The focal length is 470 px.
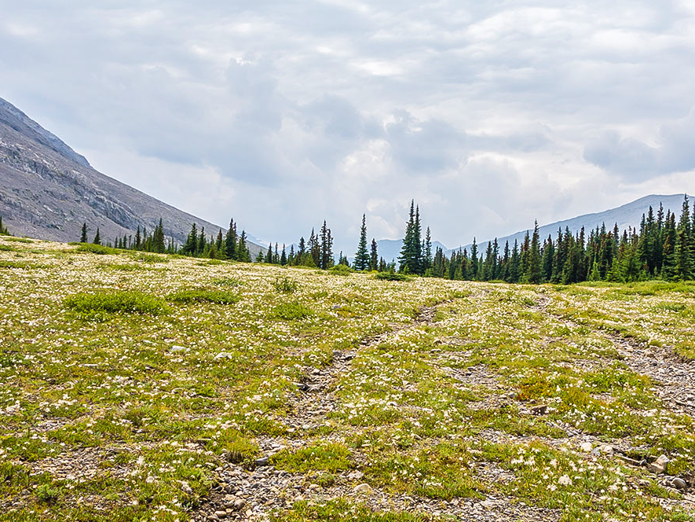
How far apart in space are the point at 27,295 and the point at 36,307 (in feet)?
11.4

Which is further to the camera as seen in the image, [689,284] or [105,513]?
[689,284]

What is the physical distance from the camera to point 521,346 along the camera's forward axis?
23.8 metres

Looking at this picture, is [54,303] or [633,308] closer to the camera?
[54,303]

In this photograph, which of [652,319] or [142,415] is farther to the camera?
[652,319]

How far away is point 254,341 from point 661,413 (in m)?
15.5

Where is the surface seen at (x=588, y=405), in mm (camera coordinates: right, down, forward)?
(7767, 4667, 15791)

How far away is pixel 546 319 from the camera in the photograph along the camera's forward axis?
32.9 meters

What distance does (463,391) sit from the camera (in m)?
17.2

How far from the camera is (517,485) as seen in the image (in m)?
11.0

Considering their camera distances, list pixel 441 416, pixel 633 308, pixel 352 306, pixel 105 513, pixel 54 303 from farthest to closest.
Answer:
pixel 633 308
pixel 352 306
pixel 54 303
pixel 441 416
pixel 105 513

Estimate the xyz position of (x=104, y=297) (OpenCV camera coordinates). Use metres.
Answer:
(-13.35, 2.02, 25.52)

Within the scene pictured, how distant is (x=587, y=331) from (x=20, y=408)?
2804cm

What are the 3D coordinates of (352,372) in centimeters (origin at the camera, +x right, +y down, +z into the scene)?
(15, 442, 1898)

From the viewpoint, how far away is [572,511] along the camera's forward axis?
32.7 feet

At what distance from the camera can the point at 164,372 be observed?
672 inches

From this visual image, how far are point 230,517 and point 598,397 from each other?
1312cm

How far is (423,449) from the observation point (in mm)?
12528

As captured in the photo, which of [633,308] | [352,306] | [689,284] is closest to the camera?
[352,306]

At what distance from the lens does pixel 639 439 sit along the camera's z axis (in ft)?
44.8

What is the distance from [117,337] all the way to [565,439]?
58.0 ft

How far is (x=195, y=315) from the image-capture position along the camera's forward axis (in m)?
25.8

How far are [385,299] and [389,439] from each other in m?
25.6
